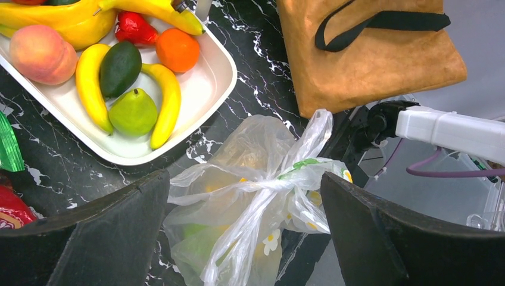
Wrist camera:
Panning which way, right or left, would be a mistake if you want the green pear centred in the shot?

right

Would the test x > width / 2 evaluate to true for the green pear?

no

